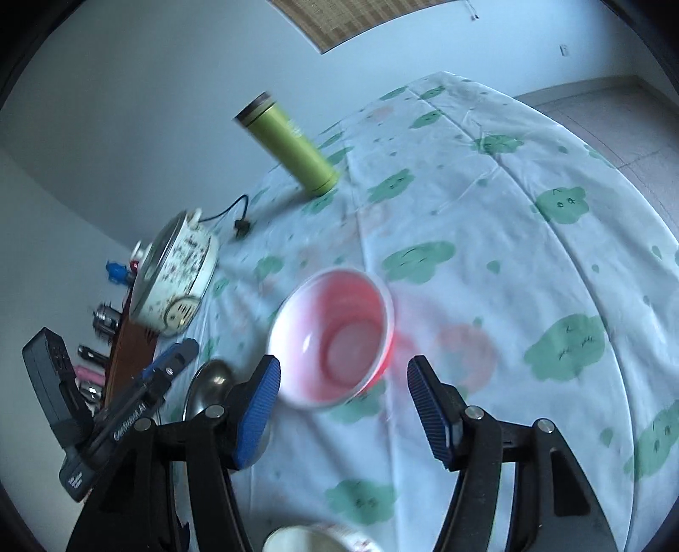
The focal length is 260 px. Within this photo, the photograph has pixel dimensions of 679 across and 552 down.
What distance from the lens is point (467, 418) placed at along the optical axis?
2.73 inches

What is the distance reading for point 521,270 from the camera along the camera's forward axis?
0.564ft

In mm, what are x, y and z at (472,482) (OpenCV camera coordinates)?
(32, 46, 45)

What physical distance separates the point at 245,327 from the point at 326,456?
21.6 centimetres

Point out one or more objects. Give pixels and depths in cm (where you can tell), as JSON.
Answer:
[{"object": "white bowl", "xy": [314, 539]}, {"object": "pink plastic bowl", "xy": [335, 340], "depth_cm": 24.9}, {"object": "steel bowl", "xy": [210, 386], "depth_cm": 26.2}]

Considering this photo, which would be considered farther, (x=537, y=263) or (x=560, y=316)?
(x=537, y=263)

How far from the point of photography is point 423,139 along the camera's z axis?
12.54 inches

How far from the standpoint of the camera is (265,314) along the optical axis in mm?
332

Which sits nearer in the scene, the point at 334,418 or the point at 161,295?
the point at 334,418

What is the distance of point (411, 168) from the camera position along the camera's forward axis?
11.87 inches

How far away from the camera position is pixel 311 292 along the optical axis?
233mm

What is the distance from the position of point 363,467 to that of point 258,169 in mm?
1934

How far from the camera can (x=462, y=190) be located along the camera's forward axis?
0.239 meters

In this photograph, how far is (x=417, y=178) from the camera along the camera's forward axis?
0.286 m

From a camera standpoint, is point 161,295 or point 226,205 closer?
point 161,295

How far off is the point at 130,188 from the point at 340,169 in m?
2.262

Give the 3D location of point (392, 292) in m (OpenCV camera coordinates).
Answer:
(0.046, 0.000, 0.235)

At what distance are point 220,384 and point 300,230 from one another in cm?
24.2
